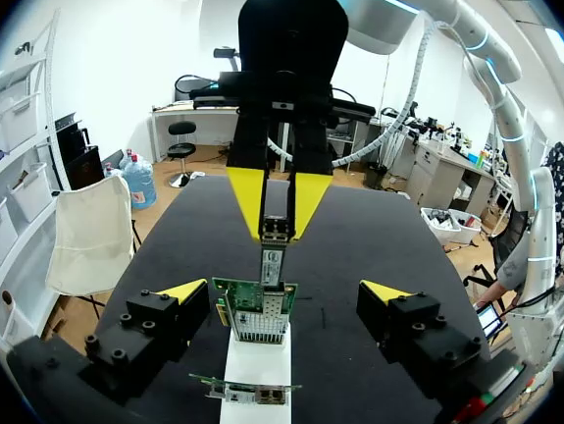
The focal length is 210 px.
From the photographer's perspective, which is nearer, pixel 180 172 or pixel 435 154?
pixel 435 154

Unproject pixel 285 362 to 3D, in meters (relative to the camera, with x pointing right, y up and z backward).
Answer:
(0.005, -0.187, -0.207)

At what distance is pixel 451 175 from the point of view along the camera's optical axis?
1.401m

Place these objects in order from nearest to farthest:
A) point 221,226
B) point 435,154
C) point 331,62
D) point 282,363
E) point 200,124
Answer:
point 331,62
point 282,363
point 221,226
point 435,154
point 200,124

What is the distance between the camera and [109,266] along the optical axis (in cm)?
73.7

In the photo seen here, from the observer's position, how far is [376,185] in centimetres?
220.4

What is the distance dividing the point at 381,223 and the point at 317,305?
11.32 inches

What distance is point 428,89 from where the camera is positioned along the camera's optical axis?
6.628 ft

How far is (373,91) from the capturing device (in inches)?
91.25

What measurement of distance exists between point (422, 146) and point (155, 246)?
2.102 metres

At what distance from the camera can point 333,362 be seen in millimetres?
212

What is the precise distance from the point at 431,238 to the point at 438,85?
3.082 metres

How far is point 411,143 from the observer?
6.400 feet

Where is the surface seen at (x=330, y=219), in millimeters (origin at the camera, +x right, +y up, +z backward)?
(111, -17, -468)

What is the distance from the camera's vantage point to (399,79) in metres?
2.126

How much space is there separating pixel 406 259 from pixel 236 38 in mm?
3129

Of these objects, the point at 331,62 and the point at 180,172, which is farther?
the point at 180,172

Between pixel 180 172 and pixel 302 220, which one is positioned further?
pixel 180 172

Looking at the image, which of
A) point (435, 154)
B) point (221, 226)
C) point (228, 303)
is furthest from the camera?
point (435, 154)

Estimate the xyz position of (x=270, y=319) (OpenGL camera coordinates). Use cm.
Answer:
(-1.1, -10.1, -17.5)

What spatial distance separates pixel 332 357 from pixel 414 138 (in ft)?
6.848

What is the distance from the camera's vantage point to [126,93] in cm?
153.7

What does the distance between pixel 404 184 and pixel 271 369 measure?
8.860 ft
